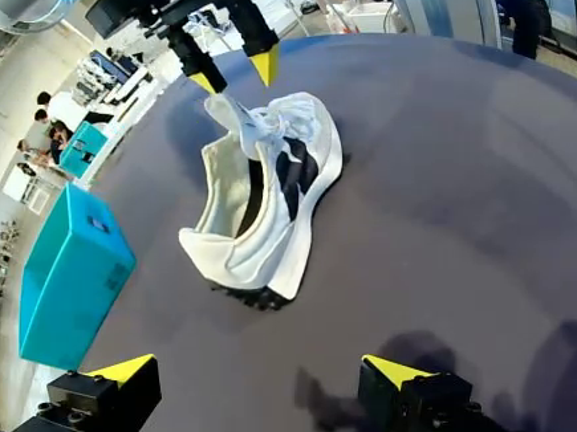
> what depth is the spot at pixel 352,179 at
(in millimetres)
322 millimetres
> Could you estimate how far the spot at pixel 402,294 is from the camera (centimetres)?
23.1 centimetres
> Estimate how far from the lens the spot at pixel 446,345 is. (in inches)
7.4 inches
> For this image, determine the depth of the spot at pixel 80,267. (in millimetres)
362 millimetres
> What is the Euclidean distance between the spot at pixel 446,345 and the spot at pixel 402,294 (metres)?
0.062 metres
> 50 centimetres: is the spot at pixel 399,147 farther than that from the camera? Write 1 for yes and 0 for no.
0
